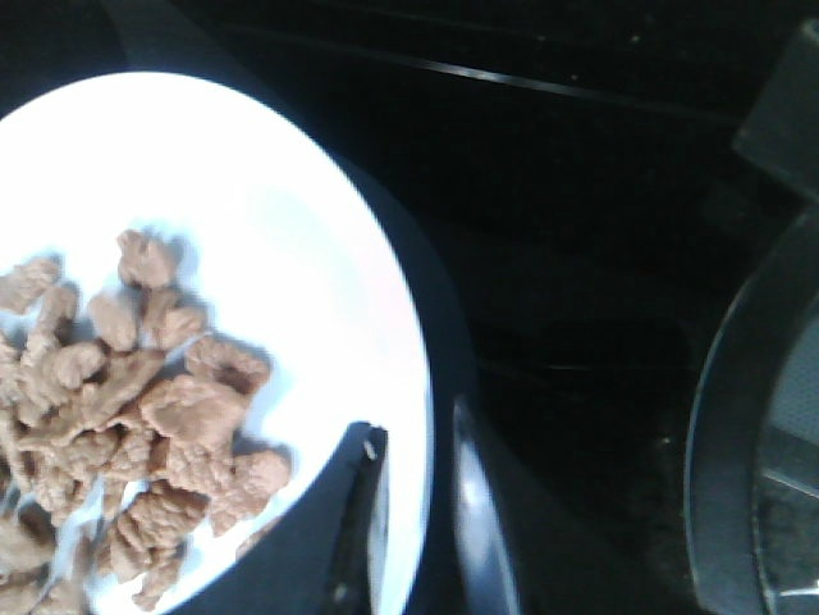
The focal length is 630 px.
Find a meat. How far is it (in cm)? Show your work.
Pixel: (146, 263)
Edge pixels: (147, 237), (147, 287)
Apparent span = 287 − 237 = 50 px
Physical span ≈ 1.5 cm
Depth = focal length × physical span ÷ apparent span = 630 × 1.5 ÷ 50 = 18.9 cm
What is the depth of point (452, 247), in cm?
16.1
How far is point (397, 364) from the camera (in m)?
0.140
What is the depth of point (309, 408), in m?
0.165
